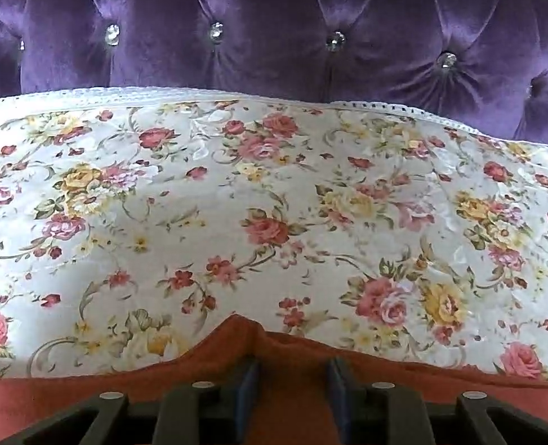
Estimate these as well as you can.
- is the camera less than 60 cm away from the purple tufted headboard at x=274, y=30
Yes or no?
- Yes.
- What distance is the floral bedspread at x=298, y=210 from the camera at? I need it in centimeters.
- Estimated at 23.1 cm.
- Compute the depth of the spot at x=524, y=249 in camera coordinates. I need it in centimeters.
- It's about 22.9 cm away.
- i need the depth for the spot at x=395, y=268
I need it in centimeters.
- It's 20.5 cm away.
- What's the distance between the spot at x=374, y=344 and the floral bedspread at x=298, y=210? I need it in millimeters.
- Close to 89 mm.
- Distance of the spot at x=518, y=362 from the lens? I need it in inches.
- 6.6 in from the camera.
